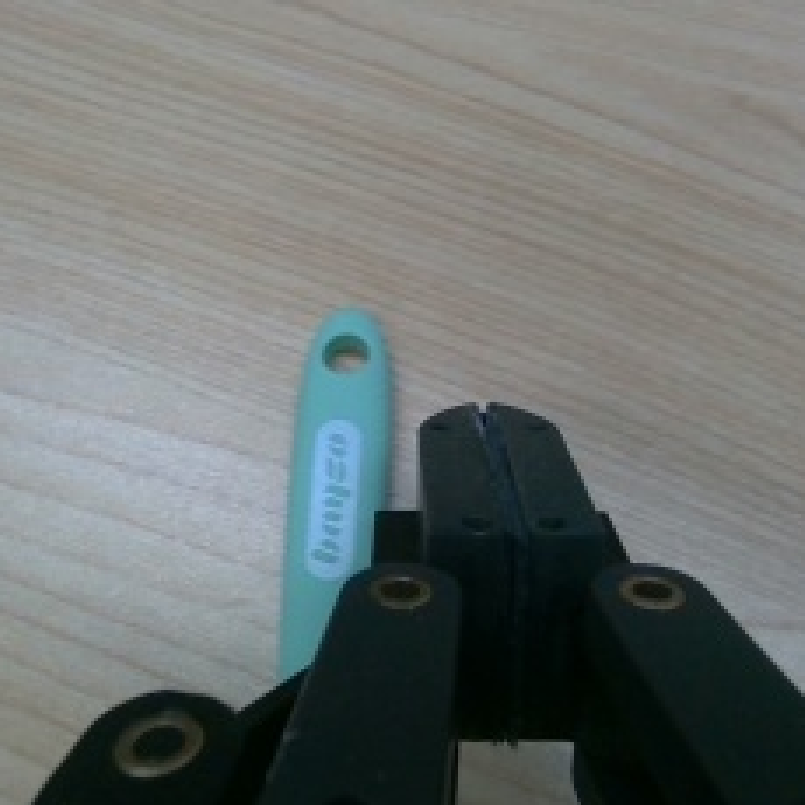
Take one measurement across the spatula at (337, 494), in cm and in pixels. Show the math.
True span ≈ 1.5 cm
Edge pixels: (288, 490), (385, 499)
Span in the image = sqrt((385 - 288)^2 + (499 - 490)^2) = 97 px
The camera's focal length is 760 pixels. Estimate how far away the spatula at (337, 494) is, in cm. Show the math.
Distance = focal length * true span / span in the image = 760 * 1.5 / 97 = 11.8 cm
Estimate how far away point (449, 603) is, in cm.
6.9
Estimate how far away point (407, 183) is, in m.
0.143
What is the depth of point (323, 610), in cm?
10.0
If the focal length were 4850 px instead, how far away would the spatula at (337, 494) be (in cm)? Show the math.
Distance = focal length * true span / span in the image = 4850 * 1.5 / 97 = 75.0 cm
